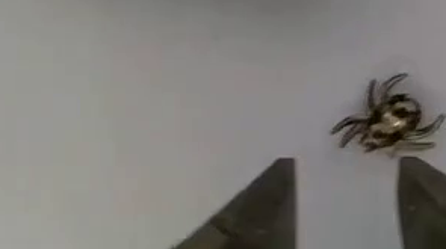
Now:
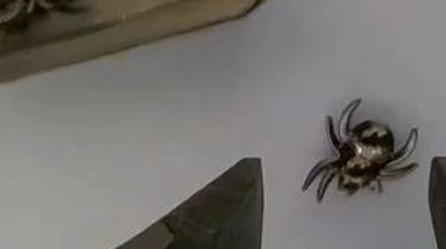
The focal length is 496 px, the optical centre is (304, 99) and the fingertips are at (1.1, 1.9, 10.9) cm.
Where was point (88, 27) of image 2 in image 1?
out of view
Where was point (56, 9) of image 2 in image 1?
out of view
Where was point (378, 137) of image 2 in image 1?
[406, 112]
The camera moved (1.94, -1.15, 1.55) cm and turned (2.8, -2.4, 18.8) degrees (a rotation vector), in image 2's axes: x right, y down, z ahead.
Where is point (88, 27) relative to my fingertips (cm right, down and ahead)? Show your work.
Same point in image 1: out of view, so can't triangulate
Estimated depth ≈ 15.0 cm
Right of the camera = (x - centre x) * depth / focal length = (88 - 304) * 15.0 / 496 = -6.5 cm
Down from the camera = (y - centre y) * depth / focal length = (27 - 99) * 15.0 / 496 = -2.2 cm
From the fingertips = (right, down, depth) - fingertips = (-6.5, -2.2, 15.0) - (1.1, 1.9, 10.9) = (-7.6, -4.1, 4.1) cm
Would the fingertips close on that exact spot? no
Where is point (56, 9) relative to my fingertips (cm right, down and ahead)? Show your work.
Same point in image 1: out of view, so can't triangulate
Estimated depth ≈ 15.1 cm
Right of the camera = (x - centre x) * depth / focal length = (56 - 304) * 15.1 / 496 = -7.5 cm
Down from the camera = (y - centre y) * depth / focal length = (9 - 99) * 15.1 / 496 = -2.7 cm
From the fingertips = (right, down, depth) - fingertips = (-7.5, -2.7, 15.1) - (1.1, 1.9, 10.9) = (-8.6, -4.6, 4.2) cm
Would the fingertips close on that exact spot? no
